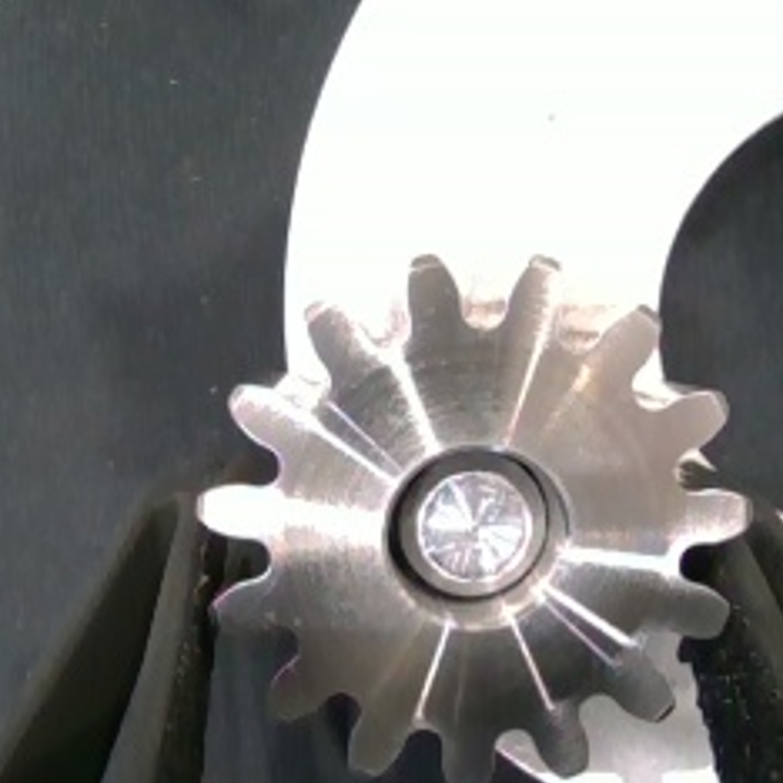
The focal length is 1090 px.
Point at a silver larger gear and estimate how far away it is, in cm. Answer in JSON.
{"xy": [476, 520], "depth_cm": 10.0}
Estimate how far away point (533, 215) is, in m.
0.12
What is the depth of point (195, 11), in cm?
12.6
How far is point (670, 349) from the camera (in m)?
0.13
